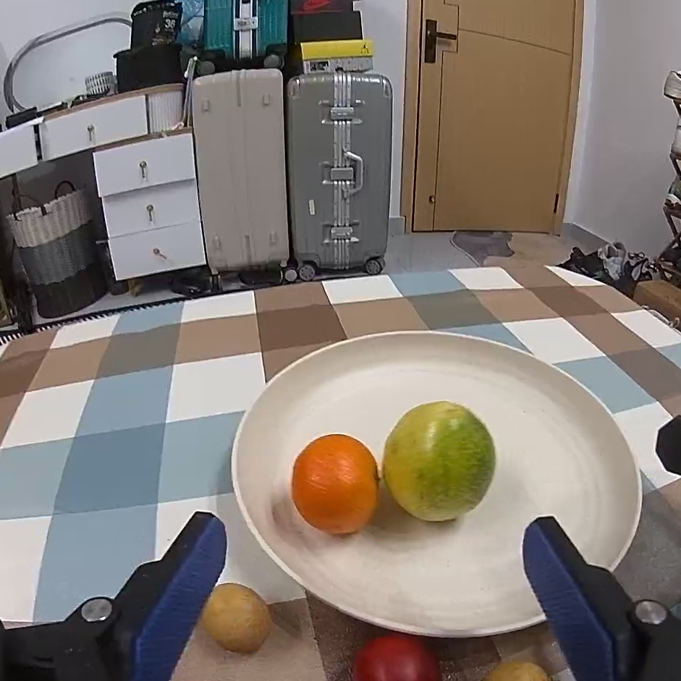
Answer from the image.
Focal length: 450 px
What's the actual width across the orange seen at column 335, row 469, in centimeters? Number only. 4.0
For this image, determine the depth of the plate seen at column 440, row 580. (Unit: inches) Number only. 7.8
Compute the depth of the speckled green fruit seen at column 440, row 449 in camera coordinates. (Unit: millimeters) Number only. 190
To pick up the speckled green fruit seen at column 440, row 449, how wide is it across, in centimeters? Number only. 5.2
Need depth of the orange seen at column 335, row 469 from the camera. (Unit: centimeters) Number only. 19.8
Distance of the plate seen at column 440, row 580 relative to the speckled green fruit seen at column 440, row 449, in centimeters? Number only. 6.5
